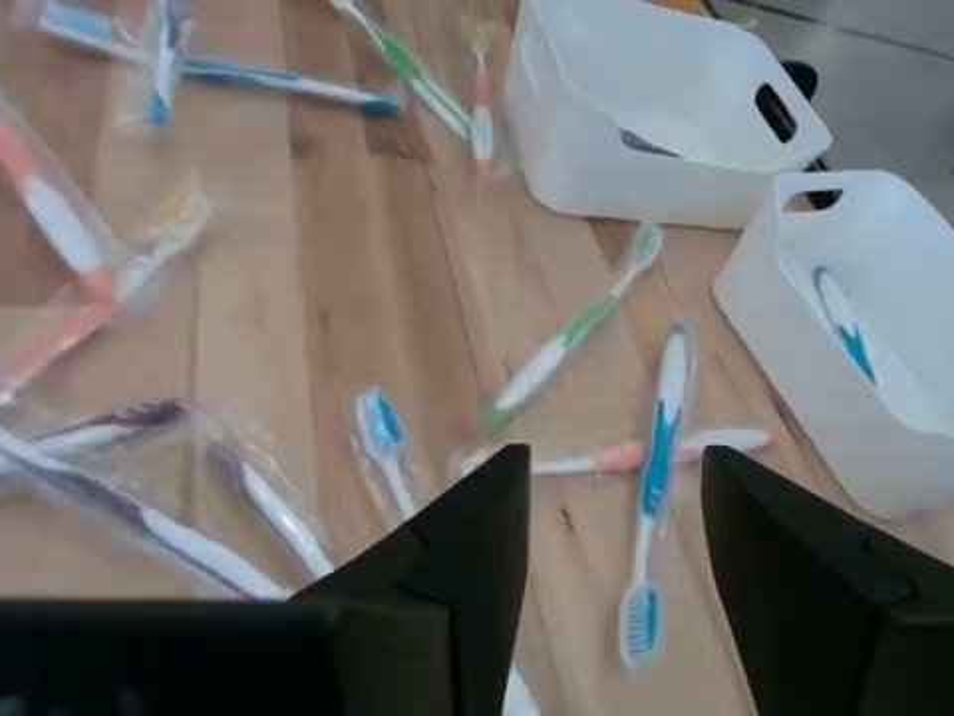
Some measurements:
So to get the green toothbrush at (404, 66) to the blue-handled toothbrush at (642, 597), are we moving it closer to the camera or farther from the camera? Return JSON. Answer: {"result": "closer"}
Given the green-and-white toothbrush at (545, 360), is the blue-handled toothbrush at (642, 597) down or up from it in the picture? Return JSON. Answer: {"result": "down"}
left or right: which way does the blue-handled toothbrush at (642, 597) go to reach the green toothbrush at (404, 66)? Return JSON. Answer: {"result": "left"}
Quick one: left or right to back the gripper off from the green-and-white toothbrush at (545, 360)? Return JSON. Answer: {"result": "right"}
Given the green toothbrush at (404, 66), is the green-and-white toothbrush at (545, 360) down or up from it in the picture? Return JSON. Answer: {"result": "down"}
